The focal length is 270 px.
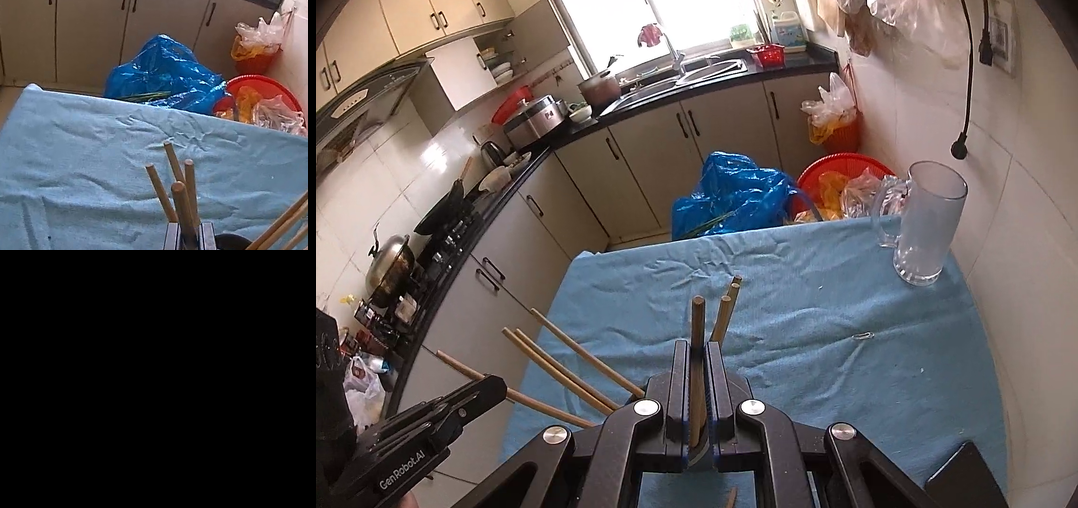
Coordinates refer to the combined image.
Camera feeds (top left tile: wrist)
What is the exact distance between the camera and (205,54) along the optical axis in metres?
1.41

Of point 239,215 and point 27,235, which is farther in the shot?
point 239,215

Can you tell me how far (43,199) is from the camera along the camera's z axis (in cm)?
33.5

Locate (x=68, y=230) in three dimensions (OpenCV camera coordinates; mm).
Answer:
(-112, 129, 314)

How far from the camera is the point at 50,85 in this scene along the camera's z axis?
5.116 ft

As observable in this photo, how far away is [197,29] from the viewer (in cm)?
130.9

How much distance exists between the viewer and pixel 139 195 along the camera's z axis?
0.37 metres

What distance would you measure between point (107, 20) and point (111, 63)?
10.09 inches

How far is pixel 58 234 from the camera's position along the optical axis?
306mm

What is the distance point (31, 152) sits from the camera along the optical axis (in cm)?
38.7

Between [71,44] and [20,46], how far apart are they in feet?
1.02

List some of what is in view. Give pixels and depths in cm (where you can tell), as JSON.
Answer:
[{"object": "dark round holder", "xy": [231, 246]}, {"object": "wooden chopstick", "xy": [180, 201], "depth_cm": 12.4}]

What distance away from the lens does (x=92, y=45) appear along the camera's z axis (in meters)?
1.39

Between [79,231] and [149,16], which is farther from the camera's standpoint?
[149,16]

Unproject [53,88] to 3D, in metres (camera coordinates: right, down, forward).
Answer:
(-0.605, -0.226, 1.551)

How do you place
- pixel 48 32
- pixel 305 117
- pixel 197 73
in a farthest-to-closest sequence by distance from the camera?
pixel 48 32 → pixel 305 117 → pixel 197 73

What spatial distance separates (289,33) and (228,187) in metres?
0.95

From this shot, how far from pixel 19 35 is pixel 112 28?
1.740 feet
